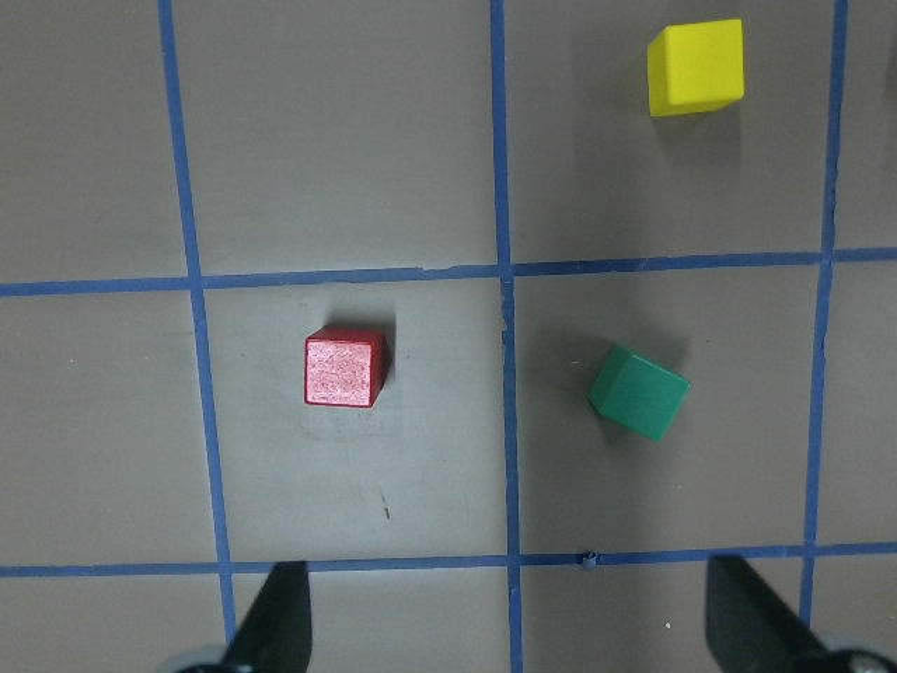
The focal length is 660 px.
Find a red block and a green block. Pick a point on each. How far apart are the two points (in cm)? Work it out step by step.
Red block: at (346, 361), depth ≈ 46.1 cm
Green block: at (637, 393), depth ≈ 47.9 cm
Offset across the image ≈ 21.0 cm
Depth offset = 47.9 - 46.1 = 1.8 cm
Total distance = sqrt(offset across the image^2 + depth offset^2) = sqrt(21.0^2 + 1.8^2) = 21.1 cm
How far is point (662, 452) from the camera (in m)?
0.538
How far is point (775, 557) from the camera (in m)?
0.560
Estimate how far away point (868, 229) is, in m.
0.490
